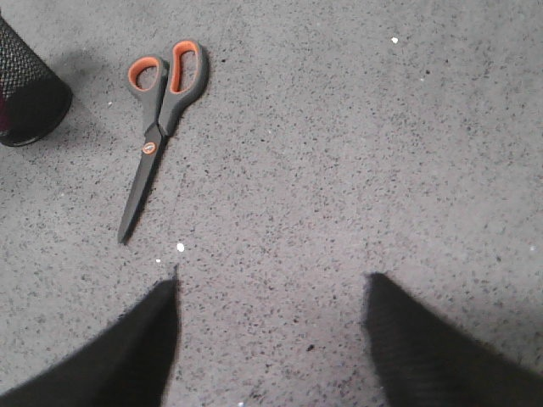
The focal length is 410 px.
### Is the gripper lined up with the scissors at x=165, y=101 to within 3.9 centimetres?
No.

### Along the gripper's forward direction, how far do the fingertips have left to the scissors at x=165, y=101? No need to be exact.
The approach-axis offset between the TCP and the scissors at x=165, y=101 is 26 centimetres.

